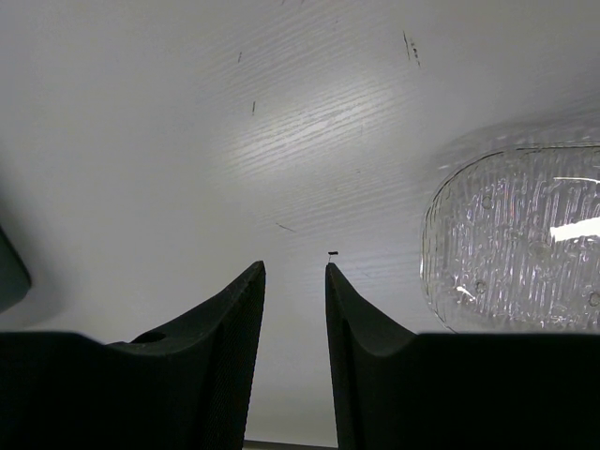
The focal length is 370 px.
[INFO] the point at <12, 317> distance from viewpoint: 56 cm
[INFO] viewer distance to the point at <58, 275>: 47 cm
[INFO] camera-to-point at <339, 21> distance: 23 cm
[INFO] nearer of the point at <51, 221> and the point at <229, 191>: The point at <229, 191>
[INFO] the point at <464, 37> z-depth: 21 cm
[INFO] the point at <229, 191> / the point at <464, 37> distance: 20 cm
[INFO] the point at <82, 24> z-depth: 31 cm
